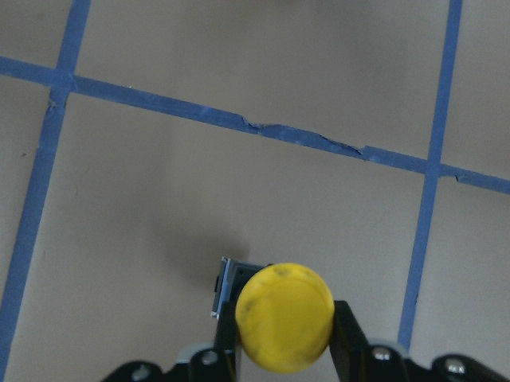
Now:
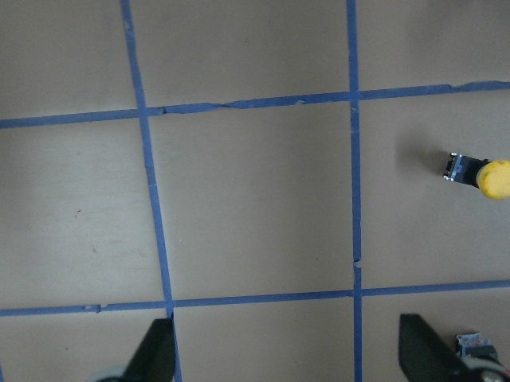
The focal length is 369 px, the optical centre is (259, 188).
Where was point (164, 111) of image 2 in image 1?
out of view
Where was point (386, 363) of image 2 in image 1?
out of view
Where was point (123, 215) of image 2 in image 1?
out of view
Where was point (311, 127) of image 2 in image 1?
out of view
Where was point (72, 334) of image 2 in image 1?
out of view
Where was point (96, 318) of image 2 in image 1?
out of view
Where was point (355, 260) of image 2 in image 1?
out of view
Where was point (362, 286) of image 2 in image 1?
out of view
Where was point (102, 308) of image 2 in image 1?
out of view
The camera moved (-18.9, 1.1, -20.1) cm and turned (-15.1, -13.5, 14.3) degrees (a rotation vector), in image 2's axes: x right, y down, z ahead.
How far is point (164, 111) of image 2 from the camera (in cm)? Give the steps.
In image 1: out of view, so can't triangulate
Depth by eye ≈ 41.7 cm
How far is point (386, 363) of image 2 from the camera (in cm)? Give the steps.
In image 1: out of view, so can't triangulate
Depth by eye ≈ 48.8 cm
